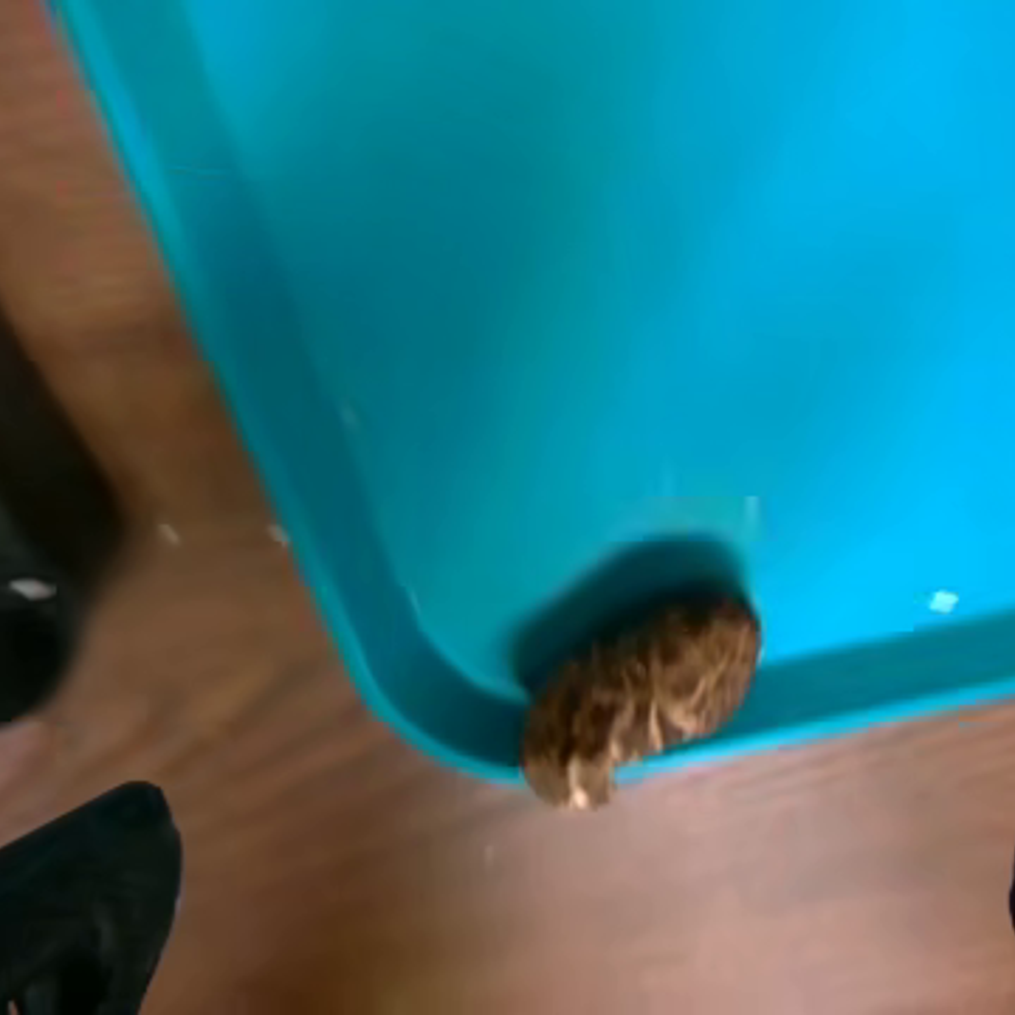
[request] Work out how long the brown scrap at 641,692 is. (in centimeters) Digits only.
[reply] 6.2
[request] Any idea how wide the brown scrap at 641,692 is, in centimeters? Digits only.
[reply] 2.8
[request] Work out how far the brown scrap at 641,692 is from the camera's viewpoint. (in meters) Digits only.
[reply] 0.197
